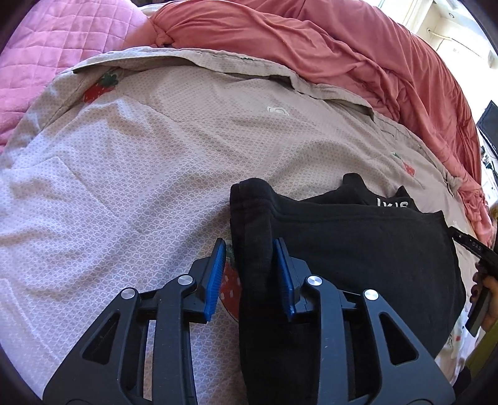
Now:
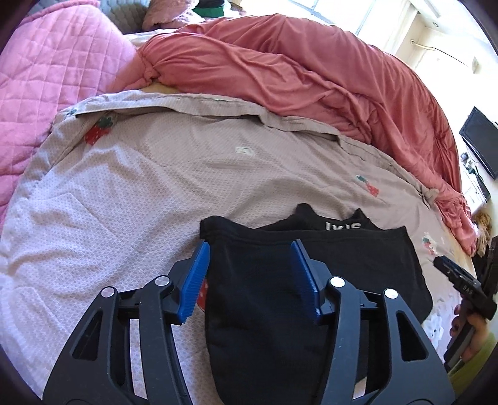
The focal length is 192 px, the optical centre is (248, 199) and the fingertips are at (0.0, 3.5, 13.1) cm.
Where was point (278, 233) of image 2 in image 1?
[328, 207]
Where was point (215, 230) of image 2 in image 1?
[253, 198]
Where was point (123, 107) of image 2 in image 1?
[130, 57]
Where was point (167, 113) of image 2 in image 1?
[184, 67]
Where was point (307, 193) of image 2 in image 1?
[352, 163]
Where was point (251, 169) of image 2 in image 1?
[288, 130]
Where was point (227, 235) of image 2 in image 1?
[269, 207]
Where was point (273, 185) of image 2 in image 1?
[317, 149]
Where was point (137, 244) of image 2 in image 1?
[135, 218]
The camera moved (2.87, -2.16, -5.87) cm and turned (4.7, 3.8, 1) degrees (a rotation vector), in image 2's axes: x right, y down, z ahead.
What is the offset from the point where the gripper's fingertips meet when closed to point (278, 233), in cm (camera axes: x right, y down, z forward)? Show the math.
In image 1: (328, 207)
Lens distortion: too large to triangulate
Depth by eye: about 21.7 cm
Right of the camera: about 3.4 cm
Down from the camera: about 4.0 cm
From the fingertips = (right, down, depth) - fingertips = (3.4, 4.0, 21.7) - (0.0, 3.5, 13.1) = (3.4, 0.5, 8.6) cm
Between the fingers? no
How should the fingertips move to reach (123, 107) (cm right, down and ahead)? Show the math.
In image 1: (130, 57)
Lens distortion: too large to triangulate
Depth by eye: about 21.1 cm
Right of the camera: about -18.2 cm
Down from the camera: about -13.3 cm
From the fingertips = (right, down, depth) - fingertips = (-18.2, -13.3, 21.1) - (0.0, 3.5, 13.1) = (-18.2, -16.8, 8.0) cm
Between the fingers? no
